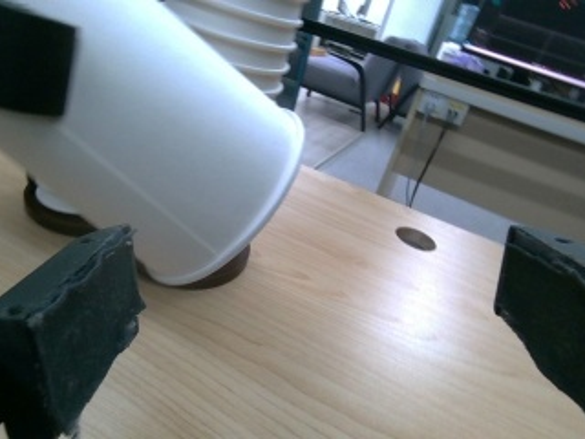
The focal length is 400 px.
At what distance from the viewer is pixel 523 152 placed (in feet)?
4.888

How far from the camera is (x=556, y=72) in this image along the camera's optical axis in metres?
1.650

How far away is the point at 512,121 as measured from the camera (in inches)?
57.64

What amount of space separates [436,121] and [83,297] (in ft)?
5.383

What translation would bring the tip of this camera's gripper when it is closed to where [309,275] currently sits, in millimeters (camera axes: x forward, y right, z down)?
(245, 9, 44)

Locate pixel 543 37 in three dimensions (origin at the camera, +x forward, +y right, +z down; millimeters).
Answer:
(1609, 1011, -733)

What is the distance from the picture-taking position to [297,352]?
277 millimetres

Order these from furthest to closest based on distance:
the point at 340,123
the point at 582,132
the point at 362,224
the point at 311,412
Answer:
the point at 340,123 > the point at 582,132 > the point at 362,224 > the point at 311,412

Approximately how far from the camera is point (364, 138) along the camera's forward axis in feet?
10.757

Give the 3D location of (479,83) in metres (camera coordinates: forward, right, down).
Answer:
(1.113, 0.522, -0.380)

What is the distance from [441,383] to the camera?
0.289 metres

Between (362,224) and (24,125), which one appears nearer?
(24,125)

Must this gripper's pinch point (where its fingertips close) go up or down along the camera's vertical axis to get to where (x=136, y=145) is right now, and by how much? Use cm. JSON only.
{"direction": "up", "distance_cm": 2.8}

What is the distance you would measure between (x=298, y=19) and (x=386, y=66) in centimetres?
343.3

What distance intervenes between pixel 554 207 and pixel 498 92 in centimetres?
67.4

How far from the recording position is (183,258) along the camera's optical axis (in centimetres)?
14.2

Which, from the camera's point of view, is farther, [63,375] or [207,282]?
[207,282]

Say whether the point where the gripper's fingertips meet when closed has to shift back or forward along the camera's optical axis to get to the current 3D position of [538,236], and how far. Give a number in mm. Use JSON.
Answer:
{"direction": "back", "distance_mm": 29}

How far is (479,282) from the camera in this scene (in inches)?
16.88

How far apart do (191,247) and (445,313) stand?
294 millimetres

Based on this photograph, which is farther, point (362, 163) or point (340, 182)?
point (362, 163)

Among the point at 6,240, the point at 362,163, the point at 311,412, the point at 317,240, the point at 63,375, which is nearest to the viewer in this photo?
the point at 63,375

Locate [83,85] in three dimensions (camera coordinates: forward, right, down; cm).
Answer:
(10.5, -5.6, -3.6)

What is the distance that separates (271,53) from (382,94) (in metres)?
3.744

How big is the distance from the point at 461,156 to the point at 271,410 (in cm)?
154.3

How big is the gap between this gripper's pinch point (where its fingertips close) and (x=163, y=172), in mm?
51

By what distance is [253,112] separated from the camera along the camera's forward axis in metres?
0.138
